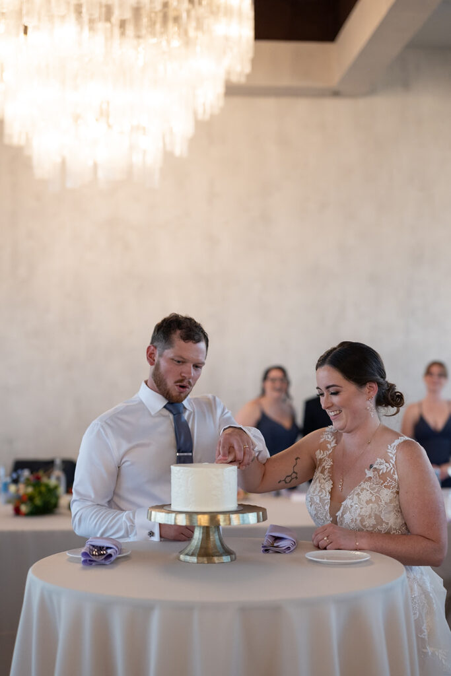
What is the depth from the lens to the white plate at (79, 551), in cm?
227.1
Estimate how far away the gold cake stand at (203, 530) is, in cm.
212.7
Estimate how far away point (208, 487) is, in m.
2.04
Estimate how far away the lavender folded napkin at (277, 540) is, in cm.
237.3
